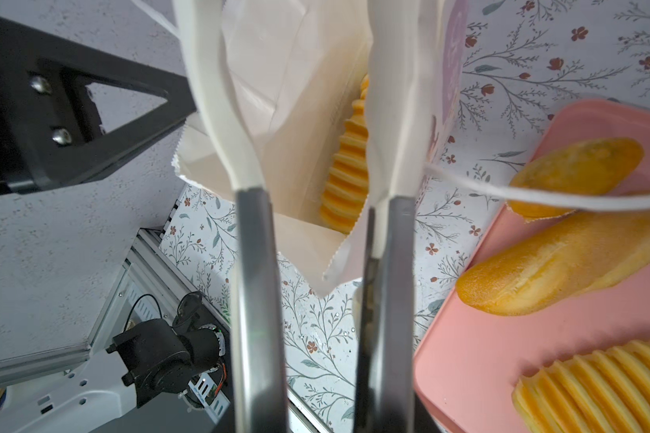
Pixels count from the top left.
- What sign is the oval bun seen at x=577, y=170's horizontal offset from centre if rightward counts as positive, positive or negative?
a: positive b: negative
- a
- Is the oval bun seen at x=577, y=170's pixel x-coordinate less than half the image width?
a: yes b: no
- b
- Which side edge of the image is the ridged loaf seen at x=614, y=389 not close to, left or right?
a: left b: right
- a
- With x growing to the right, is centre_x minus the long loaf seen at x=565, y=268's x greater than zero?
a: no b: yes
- a
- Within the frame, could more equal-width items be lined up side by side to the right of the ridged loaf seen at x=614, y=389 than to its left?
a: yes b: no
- b
